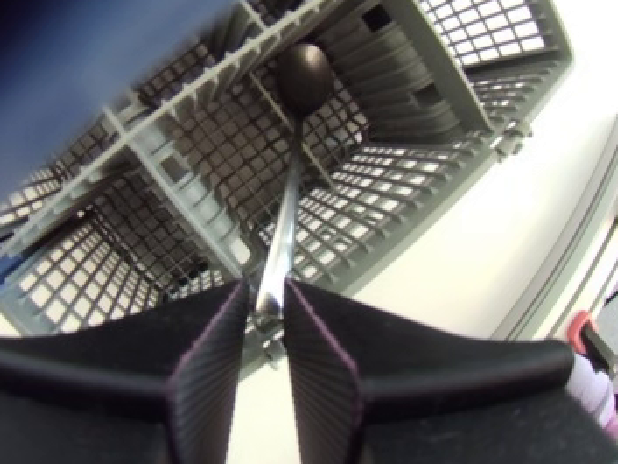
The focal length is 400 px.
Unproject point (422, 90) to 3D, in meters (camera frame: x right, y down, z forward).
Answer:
(0.054, -0.064, 0.171)

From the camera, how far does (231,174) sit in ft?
0.710

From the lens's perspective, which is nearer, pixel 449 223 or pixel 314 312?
pixel 314 312

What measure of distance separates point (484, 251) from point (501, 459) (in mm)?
272

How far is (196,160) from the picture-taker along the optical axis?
0.209 m

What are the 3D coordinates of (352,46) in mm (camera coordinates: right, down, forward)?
(24, -94, 187)

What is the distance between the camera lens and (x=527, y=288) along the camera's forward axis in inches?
12.04

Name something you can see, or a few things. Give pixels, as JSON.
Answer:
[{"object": "spoon", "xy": [286, 226]}]

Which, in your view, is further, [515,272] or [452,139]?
[515,272]

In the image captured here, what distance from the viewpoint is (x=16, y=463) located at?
2.7cm

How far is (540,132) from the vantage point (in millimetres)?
275

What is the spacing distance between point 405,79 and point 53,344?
176 mm

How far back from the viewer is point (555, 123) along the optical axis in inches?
11.01

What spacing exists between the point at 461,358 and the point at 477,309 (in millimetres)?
274

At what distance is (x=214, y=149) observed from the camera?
21.1 cm

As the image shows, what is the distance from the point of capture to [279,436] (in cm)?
27.1

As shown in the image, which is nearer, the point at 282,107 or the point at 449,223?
the point at 282,107

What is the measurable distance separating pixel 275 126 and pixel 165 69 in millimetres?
70
